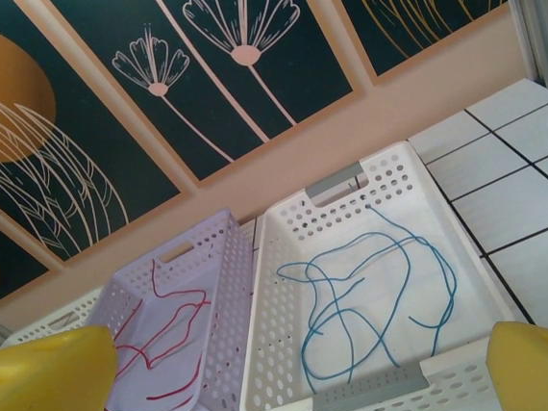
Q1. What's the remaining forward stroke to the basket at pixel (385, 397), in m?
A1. approximately 0.097 meters

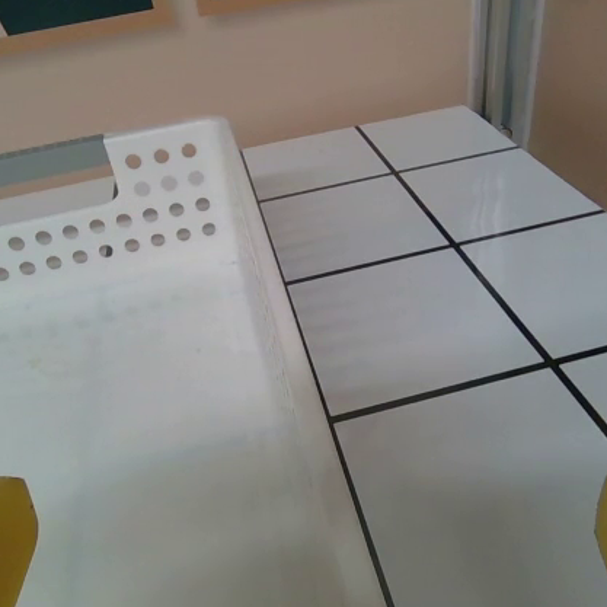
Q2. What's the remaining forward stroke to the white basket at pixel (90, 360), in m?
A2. approximately 0.166 meters

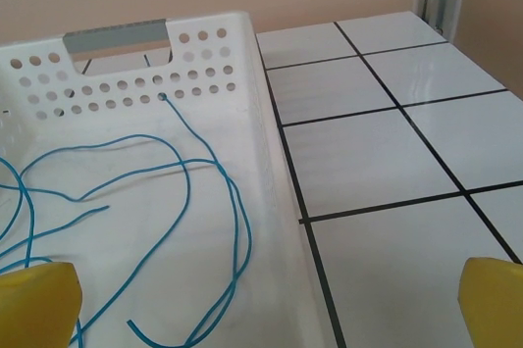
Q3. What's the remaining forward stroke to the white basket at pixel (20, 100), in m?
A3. approximately 0.221 meters

